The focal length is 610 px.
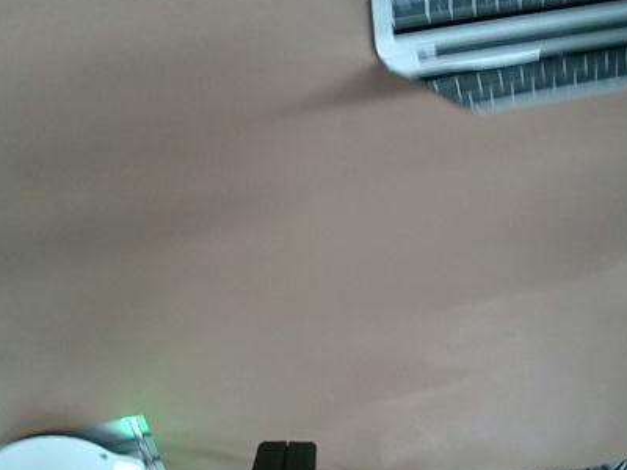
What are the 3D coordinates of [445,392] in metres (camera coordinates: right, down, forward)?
(0.152, 0.181, 0.691)

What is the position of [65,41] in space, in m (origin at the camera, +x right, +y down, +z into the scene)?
(-0.181, -0.141, 0.448)

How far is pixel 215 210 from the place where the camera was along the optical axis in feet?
1.751

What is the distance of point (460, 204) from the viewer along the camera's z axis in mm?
568

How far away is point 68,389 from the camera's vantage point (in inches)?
23.83

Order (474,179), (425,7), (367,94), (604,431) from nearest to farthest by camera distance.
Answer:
(425,7) → (367,94) → (474,179) → (604,431)

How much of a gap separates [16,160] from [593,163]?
50.7 cm

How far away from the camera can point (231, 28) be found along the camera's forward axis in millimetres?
461

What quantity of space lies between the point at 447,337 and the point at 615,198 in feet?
0.723

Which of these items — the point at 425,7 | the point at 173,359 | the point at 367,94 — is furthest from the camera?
the point at 173,359

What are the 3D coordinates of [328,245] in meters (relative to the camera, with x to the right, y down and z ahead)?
(0.014, 0.010, 0.569)

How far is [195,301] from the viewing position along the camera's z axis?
0.577 meters

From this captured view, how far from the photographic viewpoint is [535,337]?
0.669 m

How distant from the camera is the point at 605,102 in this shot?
0.539 m

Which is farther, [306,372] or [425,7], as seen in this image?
[306,372]

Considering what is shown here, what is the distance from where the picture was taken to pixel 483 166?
552 millimetres

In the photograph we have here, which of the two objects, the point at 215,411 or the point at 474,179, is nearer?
the point at 474,179

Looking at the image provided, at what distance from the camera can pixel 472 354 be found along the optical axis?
66.7cm

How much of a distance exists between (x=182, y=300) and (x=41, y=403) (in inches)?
7.41

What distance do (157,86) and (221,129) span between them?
59 mm

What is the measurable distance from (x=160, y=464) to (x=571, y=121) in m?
0.558

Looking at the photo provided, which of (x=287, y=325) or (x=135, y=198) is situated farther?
(x=287, y=325)

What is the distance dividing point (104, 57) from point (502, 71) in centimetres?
31.8
